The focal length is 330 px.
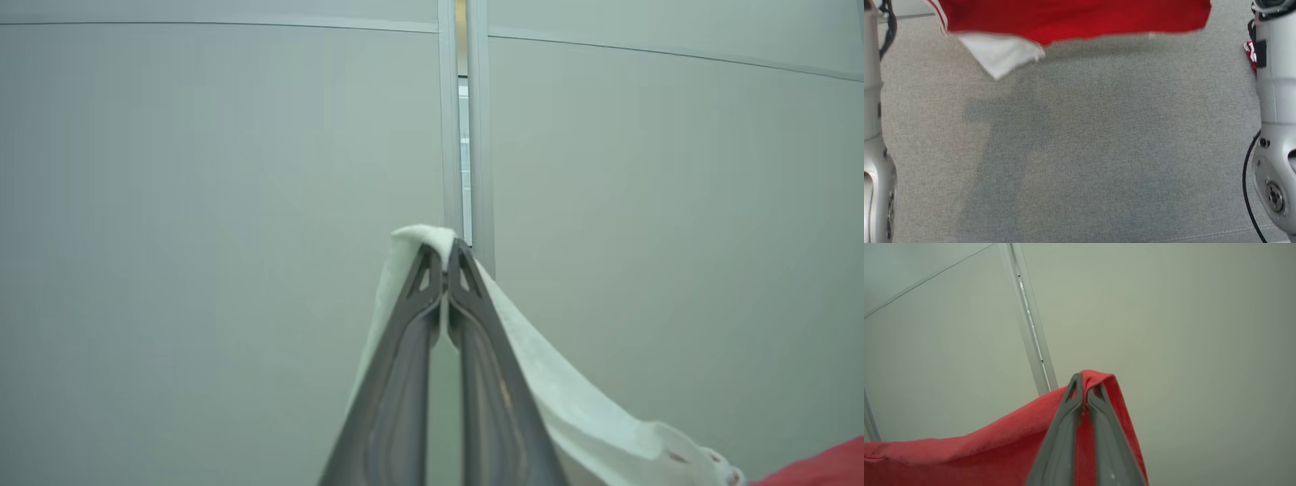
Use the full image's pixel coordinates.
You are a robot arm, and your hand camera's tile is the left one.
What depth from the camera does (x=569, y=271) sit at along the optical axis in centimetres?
56.6

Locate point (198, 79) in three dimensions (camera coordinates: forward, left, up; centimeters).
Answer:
(51.4, 37.1, 24.2)

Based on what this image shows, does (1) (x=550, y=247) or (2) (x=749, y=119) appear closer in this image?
(1) (x=550, y=247)

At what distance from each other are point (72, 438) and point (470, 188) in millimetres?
723

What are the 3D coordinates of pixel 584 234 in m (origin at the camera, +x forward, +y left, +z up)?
(0.574, -0.269, -0.005)

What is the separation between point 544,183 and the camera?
0.572 meters

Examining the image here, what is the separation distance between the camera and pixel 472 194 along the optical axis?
557 mm

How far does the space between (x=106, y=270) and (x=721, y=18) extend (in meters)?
1.193

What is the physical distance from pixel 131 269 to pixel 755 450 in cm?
113.3

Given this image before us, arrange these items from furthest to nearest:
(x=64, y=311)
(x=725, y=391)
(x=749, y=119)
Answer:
(x=749, y=119) > (x=725, y=391) > (x=64, y=311)

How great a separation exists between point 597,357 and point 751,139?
0.543m

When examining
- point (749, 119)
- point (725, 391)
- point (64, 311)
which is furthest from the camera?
point (749, 119)

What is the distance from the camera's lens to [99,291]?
1.558 feet

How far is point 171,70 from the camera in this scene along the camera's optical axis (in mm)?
510

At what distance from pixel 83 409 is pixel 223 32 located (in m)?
0.623

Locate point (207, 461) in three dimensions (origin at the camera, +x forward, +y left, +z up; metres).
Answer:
(0.474, 0.334, -0.347)

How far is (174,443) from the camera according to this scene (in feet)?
1.543

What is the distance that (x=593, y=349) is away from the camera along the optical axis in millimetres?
560

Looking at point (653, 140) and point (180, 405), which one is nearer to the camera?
point (180, 405)

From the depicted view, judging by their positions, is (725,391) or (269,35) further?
(725,391)

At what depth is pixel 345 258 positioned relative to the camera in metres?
0.524

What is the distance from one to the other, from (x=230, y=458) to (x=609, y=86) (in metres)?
0.887

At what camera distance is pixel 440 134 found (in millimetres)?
557
